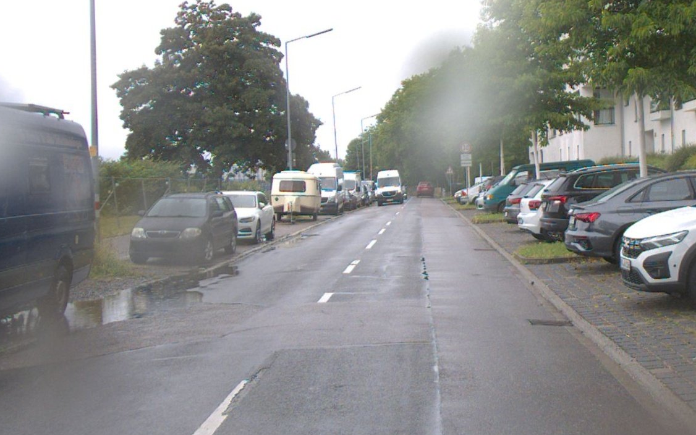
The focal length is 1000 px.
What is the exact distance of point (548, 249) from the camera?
772 inches

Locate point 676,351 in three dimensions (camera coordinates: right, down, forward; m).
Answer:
(2.94, 1.16, 8.77)

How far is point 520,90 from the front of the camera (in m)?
33.6

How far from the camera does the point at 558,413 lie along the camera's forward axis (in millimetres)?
6728

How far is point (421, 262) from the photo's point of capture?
20.4 metres

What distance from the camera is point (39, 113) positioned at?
45.9 feet

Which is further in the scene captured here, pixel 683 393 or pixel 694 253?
pixel 694 253

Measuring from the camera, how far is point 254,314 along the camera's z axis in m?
12.9

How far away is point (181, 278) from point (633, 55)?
32.4 ft

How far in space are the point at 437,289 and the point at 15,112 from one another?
6.42 meters

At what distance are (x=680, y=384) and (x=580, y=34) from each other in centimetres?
1107

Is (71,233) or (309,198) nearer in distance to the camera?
(71,233)

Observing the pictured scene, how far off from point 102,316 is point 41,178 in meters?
6.90

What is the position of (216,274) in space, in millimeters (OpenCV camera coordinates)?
(-2733, 1141, 21363)

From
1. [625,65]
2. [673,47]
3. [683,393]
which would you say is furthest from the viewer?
[673,47]

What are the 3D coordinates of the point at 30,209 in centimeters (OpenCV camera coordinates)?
(-385, -10, 1258)

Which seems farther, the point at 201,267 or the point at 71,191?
the point at 201,267

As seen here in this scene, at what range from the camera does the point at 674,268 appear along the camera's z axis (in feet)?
34.9

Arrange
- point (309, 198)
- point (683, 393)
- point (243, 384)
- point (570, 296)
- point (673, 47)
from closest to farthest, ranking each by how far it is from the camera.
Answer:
1. point (683, 393)
2. point (243, 384)
3. point (570, 296)
4. point (673, 47)
5. point (309, 198)

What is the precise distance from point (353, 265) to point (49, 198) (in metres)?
8.16

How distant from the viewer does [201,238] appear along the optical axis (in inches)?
878

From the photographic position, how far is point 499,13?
116 feet

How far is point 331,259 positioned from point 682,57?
9143 mm
